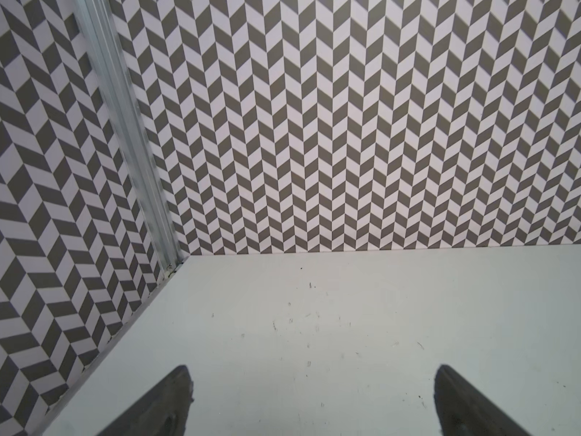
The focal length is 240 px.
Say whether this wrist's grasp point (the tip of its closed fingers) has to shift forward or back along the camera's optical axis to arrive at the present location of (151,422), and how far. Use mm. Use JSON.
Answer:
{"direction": "back", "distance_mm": 22}

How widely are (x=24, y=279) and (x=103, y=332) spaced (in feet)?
0.422

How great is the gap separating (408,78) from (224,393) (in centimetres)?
48.3

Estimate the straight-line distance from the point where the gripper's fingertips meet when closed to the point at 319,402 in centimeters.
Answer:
17.7

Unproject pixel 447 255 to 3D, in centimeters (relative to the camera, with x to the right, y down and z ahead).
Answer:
(29.5, 6.6, 43.6)

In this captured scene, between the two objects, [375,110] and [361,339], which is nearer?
[361,339]

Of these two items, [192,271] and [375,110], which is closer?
[375,110]

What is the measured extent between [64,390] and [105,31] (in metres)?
0.455

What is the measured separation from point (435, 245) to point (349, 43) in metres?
0.377

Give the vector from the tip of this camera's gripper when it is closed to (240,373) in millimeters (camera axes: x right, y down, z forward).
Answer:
(-60, 103, 172)

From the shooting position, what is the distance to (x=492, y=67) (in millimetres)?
381

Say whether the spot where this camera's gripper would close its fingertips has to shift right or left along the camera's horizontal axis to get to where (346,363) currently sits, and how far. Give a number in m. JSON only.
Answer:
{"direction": "right", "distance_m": 0.058}

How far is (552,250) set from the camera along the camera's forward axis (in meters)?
0.424

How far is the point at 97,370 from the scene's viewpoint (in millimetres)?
293

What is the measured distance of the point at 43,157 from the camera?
0.309 meters

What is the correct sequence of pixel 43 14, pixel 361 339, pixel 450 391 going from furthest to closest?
pixel 43 14
pixel 361 339
pixel 450 391

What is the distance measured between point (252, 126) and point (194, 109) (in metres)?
0.102

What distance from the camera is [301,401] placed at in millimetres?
229

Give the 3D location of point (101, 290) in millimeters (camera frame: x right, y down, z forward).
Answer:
(-270, 100, 365)

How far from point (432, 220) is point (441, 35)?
28.3cm

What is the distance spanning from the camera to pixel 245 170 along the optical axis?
471 mm

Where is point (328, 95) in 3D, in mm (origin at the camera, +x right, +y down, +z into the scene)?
(67, -188, 418)

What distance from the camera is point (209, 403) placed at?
0.236 m

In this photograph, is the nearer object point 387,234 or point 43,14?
point 43,14

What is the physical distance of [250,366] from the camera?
26.9 cm

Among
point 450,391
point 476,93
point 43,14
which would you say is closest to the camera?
point 450,391

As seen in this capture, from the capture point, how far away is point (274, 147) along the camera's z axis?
45.3 centimetres
